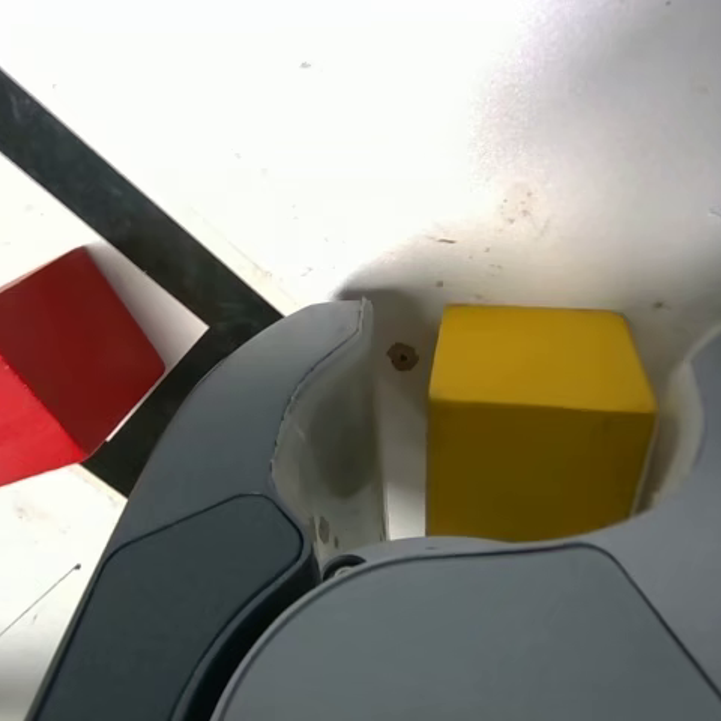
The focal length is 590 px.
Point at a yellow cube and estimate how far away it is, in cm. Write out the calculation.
Pixel: (536, 428)
Endpoints: (426, 420), (653, 428)
Size in pixels = √((653 - 426)² + (428 - 420)²) = 227 px
Actual size ≈ 3.9 cm
Depth = focal length × actual size / size in pixels = 590 × 3.9 / 227 = 10.1 cm
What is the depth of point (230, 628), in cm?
6.1
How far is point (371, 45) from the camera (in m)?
0.114
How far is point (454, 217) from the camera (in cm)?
12.9
